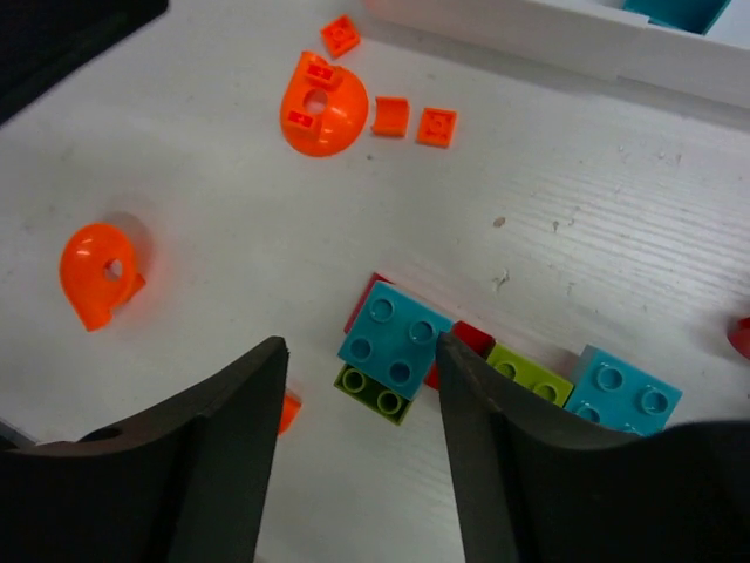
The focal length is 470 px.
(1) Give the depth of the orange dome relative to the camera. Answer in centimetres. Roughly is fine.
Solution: 24 cm
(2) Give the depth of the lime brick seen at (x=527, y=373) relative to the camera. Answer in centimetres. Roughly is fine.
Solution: 17 cm
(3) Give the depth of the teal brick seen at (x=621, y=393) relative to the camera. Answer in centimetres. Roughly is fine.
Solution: 16 cm
